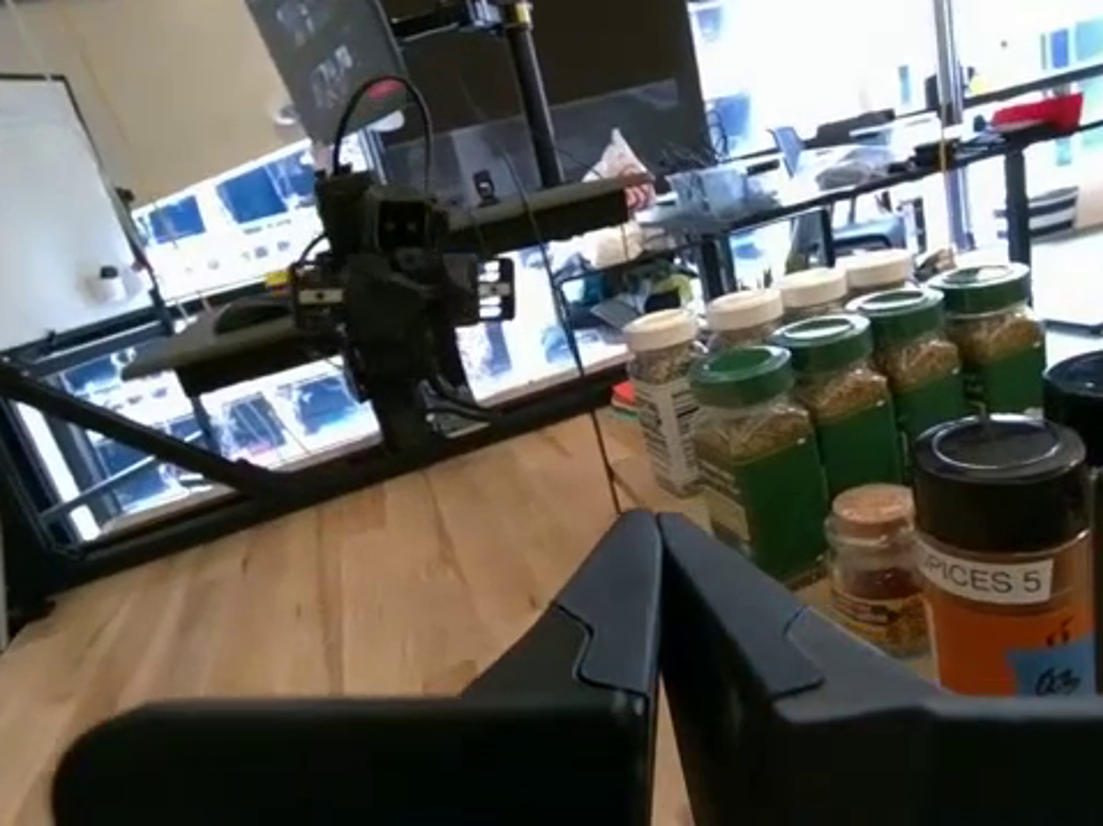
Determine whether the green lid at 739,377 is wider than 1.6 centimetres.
Yes
